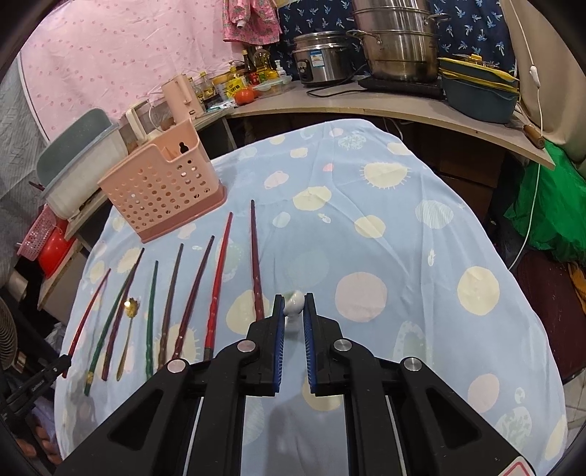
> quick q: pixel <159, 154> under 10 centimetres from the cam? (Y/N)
N
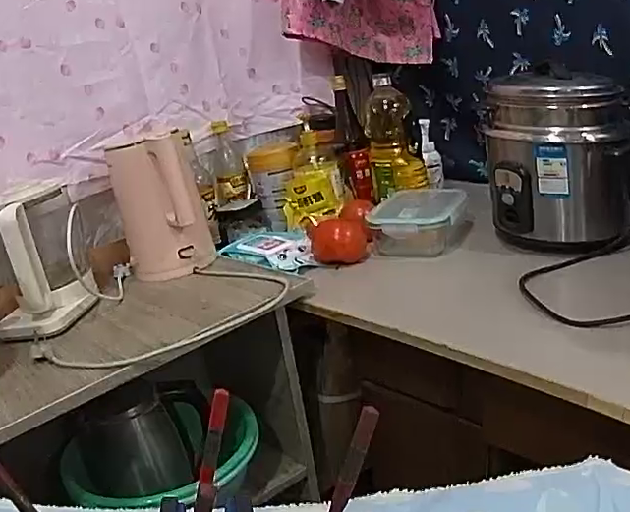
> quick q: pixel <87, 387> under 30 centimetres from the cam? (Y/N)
N
